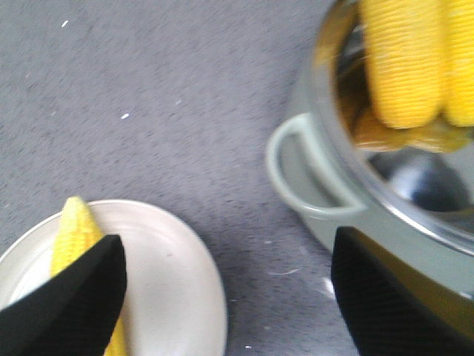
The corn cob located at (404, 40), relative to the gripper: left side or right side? Right
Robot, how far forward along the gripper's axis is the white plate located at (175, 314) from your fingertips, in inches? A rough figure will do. 5 in
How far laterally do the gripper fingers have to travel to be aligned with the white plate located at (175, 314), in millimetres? Left by 42 mm
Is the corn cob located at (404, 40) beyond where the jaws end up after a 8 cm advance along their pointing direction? Yep
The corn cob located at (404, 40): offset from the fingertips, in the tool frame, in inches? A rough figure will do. Right by 5 in, up by 2 in and forward by 6 in
